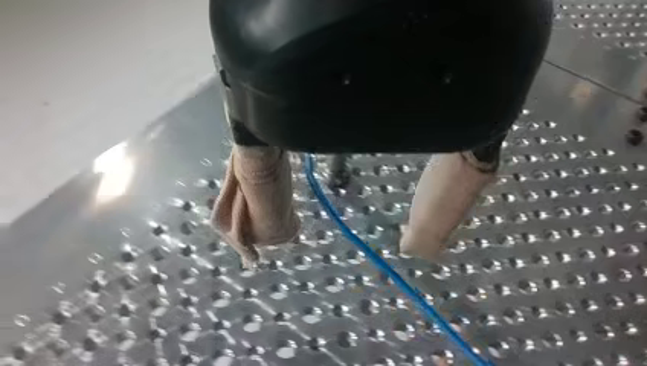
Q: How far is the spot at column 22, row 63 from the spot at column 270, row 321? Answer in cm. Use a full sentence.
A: The estimated distance from the spot at column 270, row 321 to the spot at column 22, row 63 is 25.2 centimetres.
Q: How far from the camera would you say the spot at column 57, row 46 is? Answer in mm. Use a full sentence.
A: Along the camera's viewing axis, the spot at column 57, row 46 is 327 millimetres out.
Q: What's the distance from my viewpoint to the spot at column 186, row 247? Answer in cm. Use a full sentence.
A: The range from the camera to the spot at column 186, row 247 is 24.0 centimetres.
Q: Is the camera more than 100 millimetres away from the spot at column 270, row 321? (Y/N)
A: Y
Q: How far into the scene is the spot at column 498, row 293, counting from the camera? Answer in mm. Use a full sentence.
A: Seen from the camera, the spot at column 498, row 293 lies at a depth of 238 millimetres.
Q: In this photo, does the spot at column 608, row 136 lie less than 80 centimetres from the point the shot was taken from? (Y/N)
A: Y
